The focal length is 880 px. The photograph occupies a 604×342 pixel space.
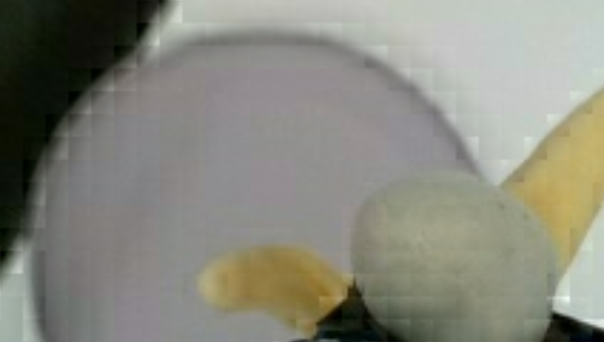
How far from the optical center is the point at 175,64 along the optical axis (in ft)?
1.377

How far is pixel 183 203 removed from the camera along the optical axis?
41.3cm

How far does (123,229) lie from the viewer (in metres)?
0.412

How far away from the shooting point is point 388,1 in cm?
42.8

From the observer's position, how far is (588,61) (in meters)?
0.430

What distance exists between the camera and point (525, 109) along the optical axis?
430 mm

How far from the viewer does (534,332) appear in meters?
0.164

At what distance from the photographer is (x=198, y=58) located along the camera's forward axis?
420 millimetres
